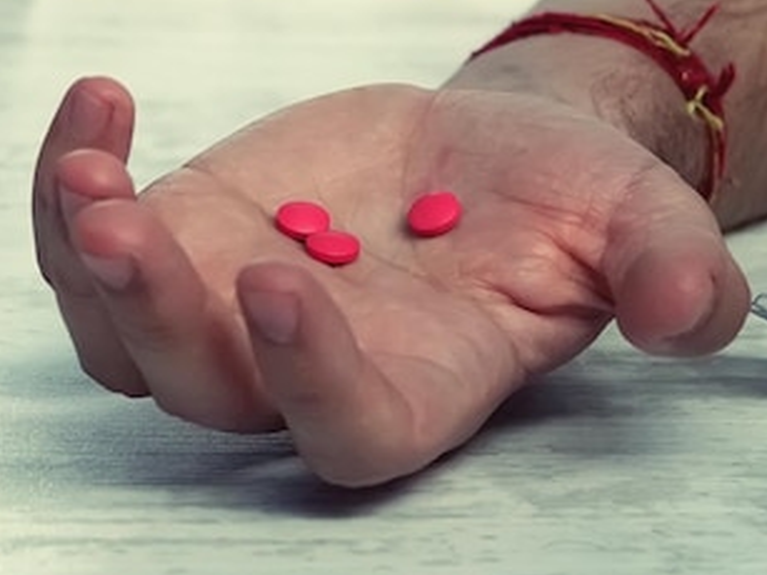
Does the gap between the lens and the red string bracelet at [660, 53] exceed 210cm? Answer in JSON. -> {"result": false}
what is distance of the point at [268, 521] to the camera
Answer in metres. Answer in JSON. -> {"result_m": 0.700}
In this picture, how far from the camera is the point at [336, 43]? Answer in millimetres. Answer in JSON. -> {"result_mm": 1064}
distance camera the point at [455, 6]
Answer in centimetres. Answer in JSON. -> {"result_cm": 111.9}
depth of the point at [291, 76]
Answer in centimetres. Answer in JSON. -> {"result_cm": 101.7}
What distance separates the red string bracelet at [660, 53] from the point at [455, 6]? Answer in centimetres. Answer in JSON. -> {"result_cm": 26.1}
